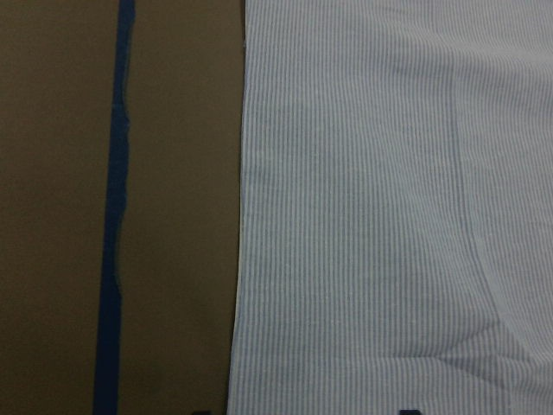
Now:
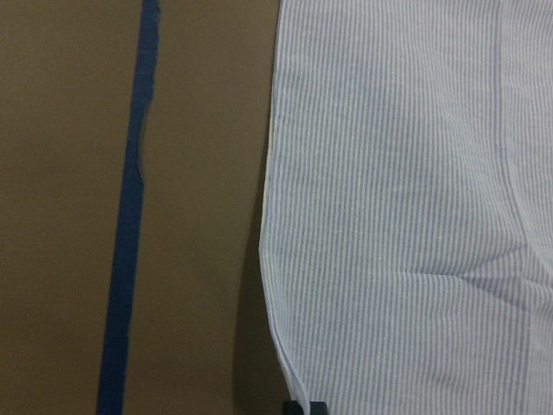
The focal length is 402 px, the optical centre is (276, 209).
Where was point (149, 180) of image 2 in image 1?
[124, 291]
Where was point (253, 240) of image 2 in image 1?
[230, 342]
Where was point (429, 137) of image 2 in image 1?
[394, 221]
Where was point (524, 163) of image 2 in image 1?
[490, 235]
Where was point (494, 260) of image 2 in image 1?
[469, 339]
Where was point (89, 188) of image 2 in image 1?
[66, 305]
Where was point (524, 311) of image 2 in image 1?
[503, 389]
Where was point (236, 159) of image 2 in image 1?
[209, 260]
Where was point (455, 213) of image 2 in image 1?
[426, 295]
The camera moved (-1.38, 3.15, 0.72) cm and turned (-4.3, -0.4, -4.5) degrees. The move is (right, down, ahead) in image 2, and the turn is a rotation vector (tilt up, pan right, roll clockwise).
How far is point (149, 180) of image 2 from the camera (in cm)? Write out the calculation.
Match in image 1: (124, 291)
Lens distortion: small
Without the rotation = (124, 291) rotated by (4.3, 0.4, 4.5) degrees = (124, 248)
Shift in y = 248 − 180 = 68 px
Pixels from centre = 248 − 209 = 39 px
Depth = (focal length × move down − pixels from centre × move ahead) ÷ shift = (402 × 3.15 − 39 × 0.72) ÷ 68 = (1266.3 − 28.08) ÷ 68 = 1238.22 ÷ 68 = 18.2 cm
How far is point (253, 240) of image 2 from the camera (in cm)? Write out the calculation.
Match in image 1: (230, 342)
Lens distortion: small
Without the rotation = (230, 342) rotated by (4.3, 0.4, 4.5) degrees = (225, 305)
Shift in y = 305 − 240 = 65 px
Pixels from centre = 305 − 209 = 96 px
Depth = (focal length × move down − pixels from centre × move ahead) ÷ shift = (402 × 3.15 − 96 × 0.72) ÷ 65 = (1266.3 − 69.12) ÷ 65 = 1197.18 ÷ 65 = 18.4 cm
